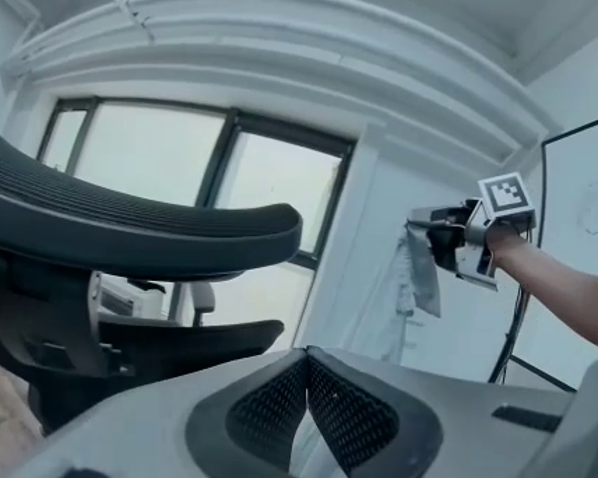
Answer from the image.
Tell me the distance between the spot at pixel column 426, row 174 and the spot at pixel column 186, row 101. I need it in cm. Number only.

181.3

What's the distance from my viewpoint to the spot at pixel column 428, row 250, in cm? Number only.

32.8

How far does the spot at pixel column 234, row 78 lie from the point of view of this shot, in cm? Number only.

113.9

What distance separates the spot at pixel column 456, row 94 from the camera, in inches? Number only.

33.6

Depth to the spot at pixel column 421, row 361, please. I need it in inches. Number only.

42.5

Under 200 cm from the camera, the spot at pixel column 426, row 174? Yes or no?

yes

